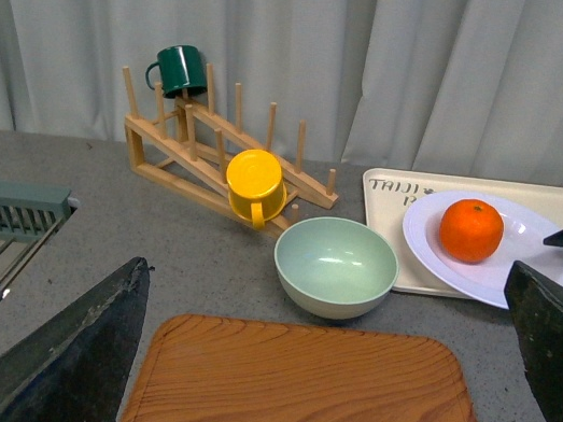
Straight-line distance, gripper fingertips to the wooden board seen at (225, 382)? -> 331 mm
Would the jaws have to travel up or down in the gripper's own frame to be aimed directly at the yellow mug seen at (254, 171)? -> down
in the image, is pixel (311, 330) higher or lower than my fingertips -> lower
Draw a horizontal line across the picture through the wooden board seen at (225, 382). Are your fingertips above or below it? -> above
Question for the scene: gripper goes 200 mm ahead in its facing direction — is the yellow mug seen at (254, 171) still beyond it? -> yes
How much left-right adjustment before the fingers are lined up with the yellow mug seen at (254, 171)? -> left: 44 mm
